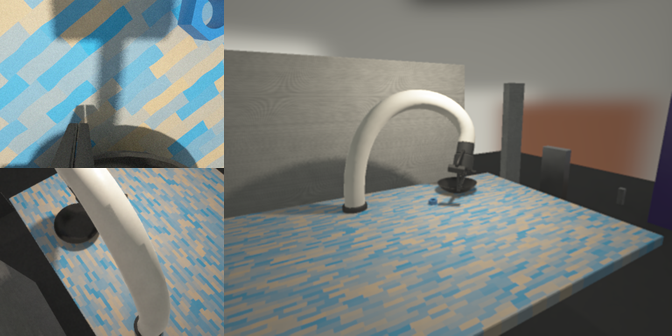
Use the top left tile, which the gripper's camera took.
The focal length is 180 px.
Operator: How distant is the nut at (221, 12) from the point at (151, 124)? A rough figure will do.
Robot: 10 cm
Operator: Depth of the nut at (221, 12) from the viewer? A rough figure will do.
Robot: 13 cm
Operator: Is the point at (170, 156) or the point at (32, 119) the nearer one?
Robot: the point at (32, 119)
